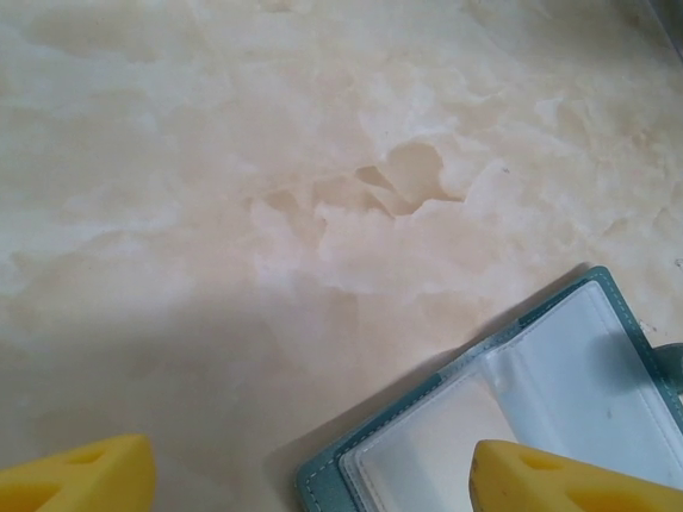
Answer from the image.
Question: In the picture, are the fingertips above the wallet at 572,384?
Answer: No.

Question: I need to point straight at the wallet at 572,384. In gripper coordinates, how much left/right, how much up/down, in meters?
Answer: The gripper should go 0.098 meters right and 0.037 meters down.

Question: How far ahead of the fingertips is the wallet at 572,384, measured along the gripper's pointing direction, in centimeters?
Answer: Around 7.4 centimeters forward.

